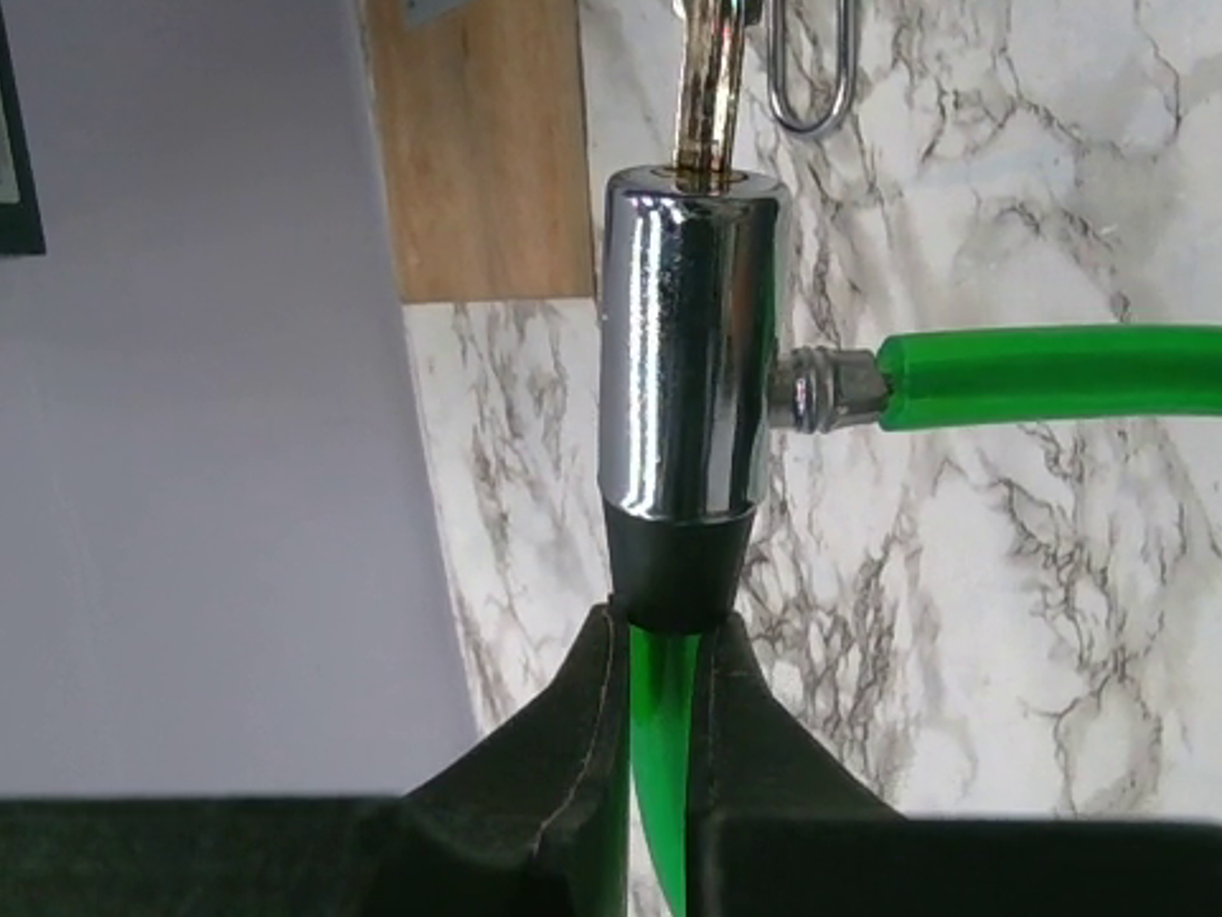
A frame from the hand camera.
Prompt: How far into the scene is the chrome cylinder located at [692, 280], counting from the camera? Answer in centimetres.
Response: about 10.9 cm

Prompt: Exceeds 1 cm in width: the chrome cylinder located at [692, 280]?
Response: yes

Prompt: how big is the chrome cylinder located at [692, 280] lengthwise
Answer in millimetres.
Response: about 39 mm

